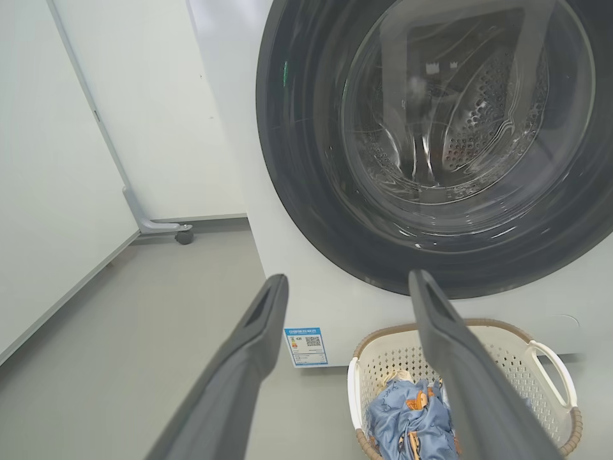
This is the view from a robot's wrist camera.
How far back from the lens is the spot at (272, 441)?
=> Depth: 518 millimetres.
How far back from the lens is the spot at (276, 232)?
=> Depth: 473 millimetres.
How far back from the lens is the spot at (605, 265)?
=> Depth: 418 millimetres.
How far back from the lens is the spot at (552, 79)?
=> Depth: 343 millimetres.
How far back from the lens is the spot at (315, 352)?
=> Depth: 580 millimetres.
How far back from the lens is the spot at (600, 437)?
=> Depth: 413 millimetres.
